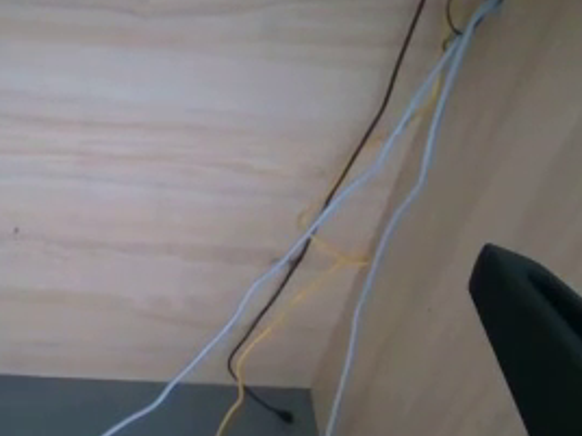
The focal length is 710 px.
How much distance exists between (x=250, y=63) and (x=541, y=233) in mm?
359

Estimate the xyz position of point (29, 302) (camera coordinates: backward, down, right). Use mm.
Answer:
(-1035, 126, -388)

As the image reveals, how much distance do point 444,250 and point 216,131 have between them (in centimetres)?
29.8

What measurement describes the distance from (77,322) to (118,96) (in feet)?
1.294

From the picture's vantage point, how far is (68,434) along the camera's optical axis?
107.2 cm

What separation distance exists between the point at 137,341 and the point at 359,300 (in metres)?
0.346

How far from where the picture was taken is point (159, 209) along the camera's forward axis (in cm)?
96.3

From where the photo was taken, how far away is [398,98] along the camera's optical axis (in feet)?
2.960

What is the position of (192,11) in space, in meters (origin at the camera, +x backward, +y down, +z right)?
(-0.805, -0.219, -0.109)

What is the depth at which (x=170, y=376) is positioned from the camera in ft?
3.879

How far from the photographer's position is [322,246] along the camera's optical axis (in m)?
1.038

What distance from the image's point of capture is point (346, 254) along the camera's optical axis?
105.3cm

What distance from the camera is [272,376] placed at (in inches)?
47.48

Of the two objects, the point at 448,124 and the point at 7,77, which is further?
the point at 448,124

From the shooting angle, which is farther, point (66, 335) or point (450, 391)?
point (66, 335)

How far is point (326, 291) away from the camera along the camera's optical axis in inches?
43.15

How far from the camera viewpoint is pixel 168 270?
103.3cm

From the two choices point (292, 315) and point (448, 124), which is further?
point (292, 315)

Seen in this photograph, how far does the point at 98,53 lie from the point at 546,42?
1.459 ft

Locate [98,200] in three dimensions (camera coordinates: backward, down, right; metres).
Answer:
(-0.937, -0.023, -0.251)

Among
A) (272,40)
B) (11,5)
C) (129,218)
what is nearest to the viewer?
(11,5)

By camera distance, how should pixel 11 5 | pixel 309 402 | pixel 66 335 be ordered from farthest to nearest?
pixel 309 402, pixel 66 335, pixel 11 5

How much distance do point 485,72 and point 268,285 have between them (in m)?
0.417
